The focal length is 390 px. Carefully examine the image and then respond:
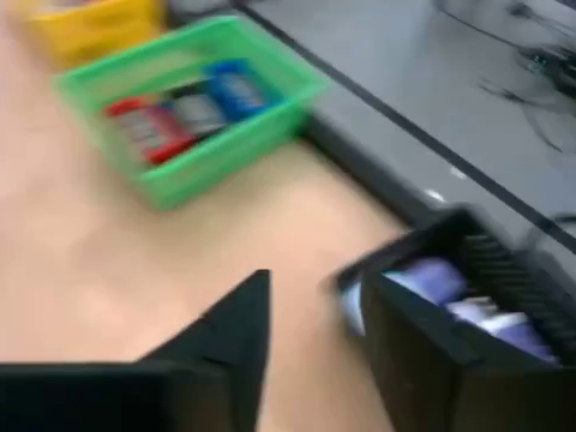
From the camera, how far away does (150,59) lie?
0.291 m

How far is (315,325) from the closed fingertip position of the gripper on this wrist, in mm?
140

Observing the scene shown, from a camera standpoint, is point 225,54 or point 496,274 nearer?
point 496,274

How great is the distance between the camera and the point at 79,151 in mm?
292

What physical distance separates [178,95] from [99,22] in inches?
4.32

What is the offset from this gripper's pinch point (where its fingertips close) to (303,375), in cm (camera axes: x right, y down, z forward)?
(0.1, 7.1, 11.3)

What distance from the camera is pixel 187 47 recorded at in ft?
1.009

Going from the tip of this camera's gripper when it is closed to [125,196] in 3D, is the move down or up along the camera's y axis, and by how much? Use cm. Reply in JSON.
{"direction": "up", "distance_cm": 3.4}

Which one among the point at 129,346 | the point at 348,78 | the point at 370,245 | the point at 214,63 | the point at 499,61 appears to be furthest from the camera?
the point at 499,61

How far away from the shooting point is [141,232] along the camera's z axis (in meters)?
0.261

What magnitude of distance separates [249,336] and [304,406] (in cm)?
16.5

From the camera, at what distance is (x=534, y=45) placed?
2145mm

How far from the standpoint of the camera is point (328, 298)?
251 millimetres

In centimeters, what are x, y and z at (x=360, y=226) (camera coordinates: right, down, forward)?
(5.3, 0.8, 28.8)

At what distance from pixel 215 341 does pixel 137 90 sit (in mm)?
280

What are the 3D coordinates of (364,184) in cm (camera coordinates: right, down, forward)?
(5.8, -2.4, 30.4)

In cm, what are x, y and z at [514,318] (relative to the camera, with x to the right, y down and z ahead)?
(12.9, 5.9, 22.5)

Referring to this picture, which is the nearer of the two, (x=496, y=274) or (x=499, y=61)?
(x=496, y=274)

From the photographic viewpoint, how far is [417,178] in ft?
4.742

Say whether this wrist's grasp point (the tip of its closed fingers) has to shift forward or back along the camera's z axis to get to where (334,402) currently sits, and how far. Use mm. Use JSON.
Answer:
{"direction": "forward", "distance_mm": 107}

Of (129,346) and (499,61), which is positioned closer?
(129,346)

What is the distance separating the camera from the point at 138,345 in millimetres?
219

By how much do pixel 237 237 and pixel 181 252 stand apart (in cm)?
3.8

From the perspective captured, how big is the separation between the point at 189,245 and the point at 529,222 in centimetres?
147.1

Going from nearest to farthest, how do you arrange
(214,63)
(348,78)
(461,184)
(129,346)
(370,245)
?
(129,346) < (370,245) < (214,63) < (461,184) < (348,78)

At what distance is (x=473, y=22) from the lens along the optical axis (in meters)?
2.215

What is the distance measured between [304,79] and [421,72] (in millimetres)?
1770
